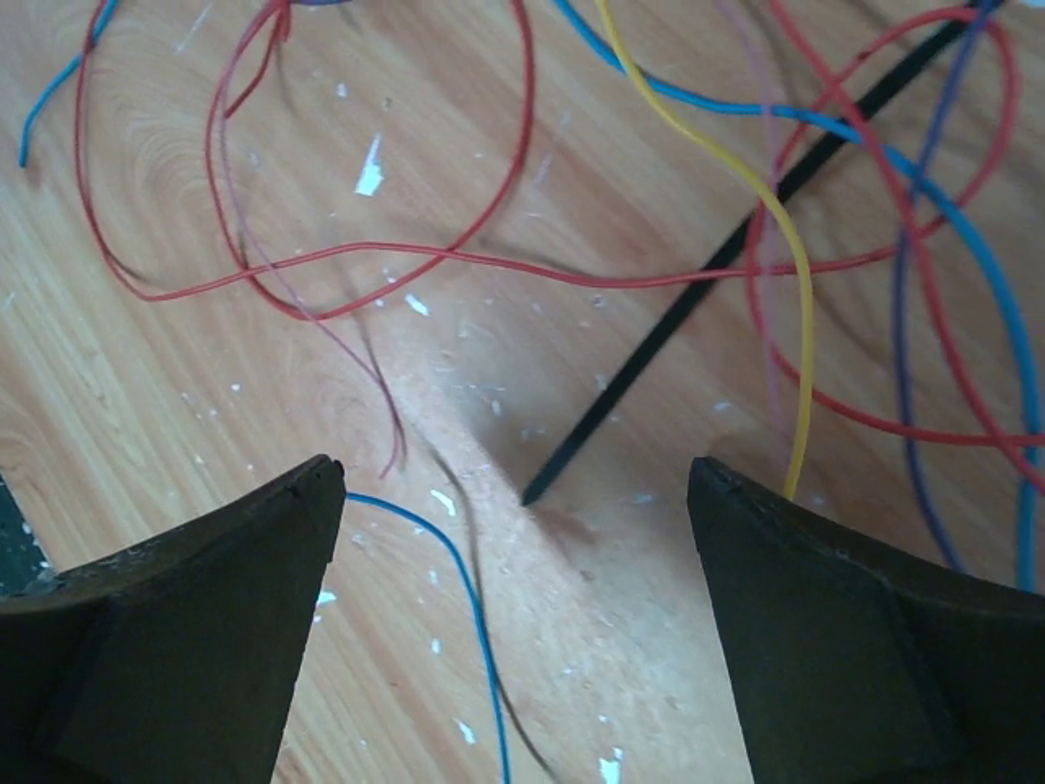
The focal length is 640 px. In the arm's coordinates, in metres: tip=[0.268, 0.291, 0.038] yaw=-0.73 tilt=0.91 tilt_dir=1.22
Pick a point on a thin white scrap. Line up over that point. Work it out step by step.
Thin white scrap: pixel (368, 183)
Going straight down, the gripper lands at: (532, 457)
Offset right in the picture ≈ -0.052 m
Offset up in the picture ≈ 0.078 m
Picture right, in the arm's axes = (cos(yaw), sin(yaw)) = (cos(-0.73), sin(-0.73)) = (0.745, -0.667)
Picture up, in the arm's axes = (-sin(yaw), cos(yaw)) = (0.667, 0.745)
Move = offset right · picture right + offset up · picture up = -0.052 · (0.745, -0.667) + 0.078 · (0.667, 0.745) = (0.013, 0.093) m
New position = tip + move = (0.268, 0.291) + (0.013, 0.093) = (0.281, 0.384) m
Distance to move = √(0.013² + 0.093²) = 0.094 m
Lined up before moving (within 0.02 m)? 0.094 ≥ 0.02, so no
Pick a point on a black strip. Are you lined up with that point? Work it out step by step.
Black strip: pixel (905, 72)
Going straight down, the gripper lands at: (532, 457)
Offset right in the picture ≈ 0.085 m
Offset up in the picture ≈ 0.085 m
Picture right, in the arm's axes = (cos(yaw), sin(yaw)) = (cos(-0.73), sin(-0.73)) = (0.745, -0.667)
Picture up, in the arm's axes = (-sin(yaw), cos(yaw)) = (0.667, 0.745)
Move = offset right · picture right + offset up · picture up = 0.085 · (0.745, -0.667) + 0.085 · (0.667, 0.745) = (0.120, 0.007) m
New position = tip + move = (0.268, 0.291) + (0.120, 0.007) = (0.388, 0.298) m
Distance to move = √(0.120² + 0.007²) = 0.120 m
Lined up (within 0.02 m)? 0.120 ≥ 0.02, so no
